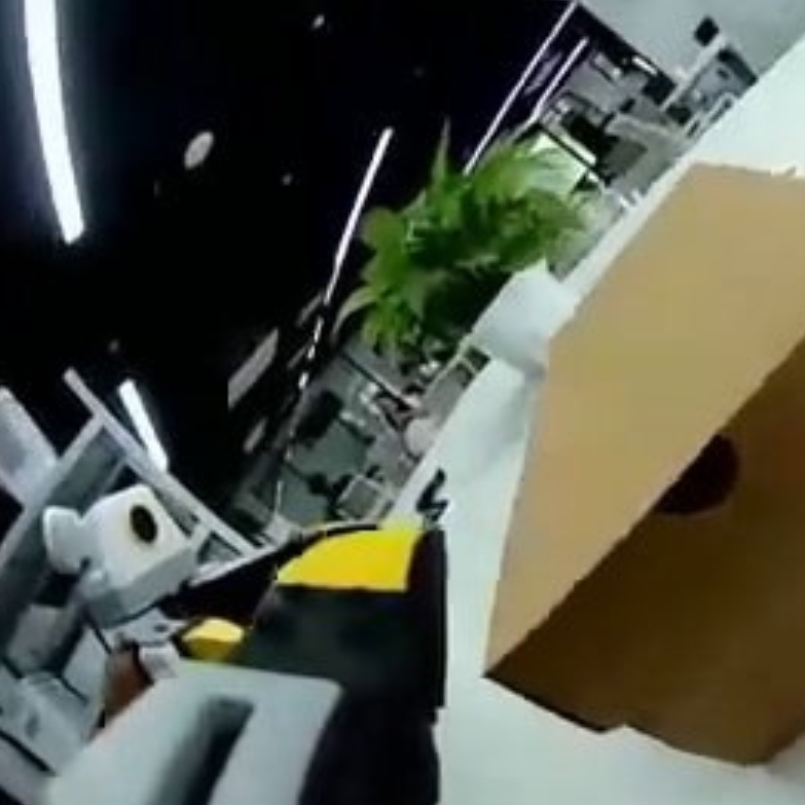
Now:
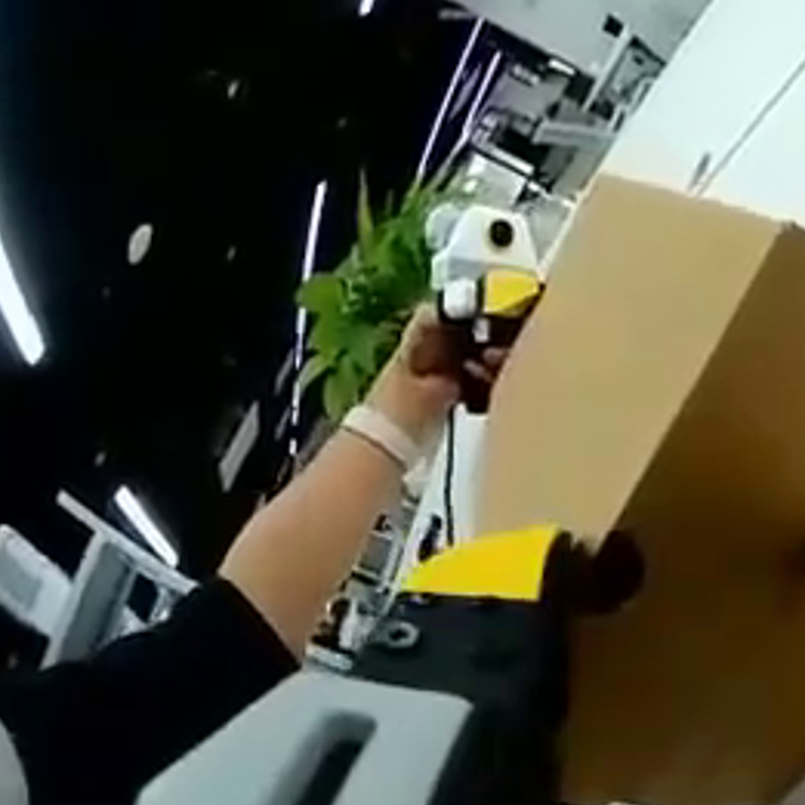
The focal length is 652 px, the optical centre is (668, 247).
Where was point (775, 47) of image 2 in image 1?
out of view
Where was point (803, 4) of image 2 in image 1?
out of view
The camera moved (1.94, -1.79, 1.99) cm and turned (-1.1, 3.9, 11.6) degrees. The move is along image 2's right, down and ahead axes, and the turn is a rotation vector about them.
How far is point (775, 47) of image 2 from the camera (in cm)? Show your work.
Match in image 1: out of view, so can't triangulate
Depth ≈ 53.7 cm
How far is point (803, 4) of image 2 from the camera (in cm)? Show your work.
Match in image 1: out of view, so can't triangulate
Depth ≈ 51.1 cm
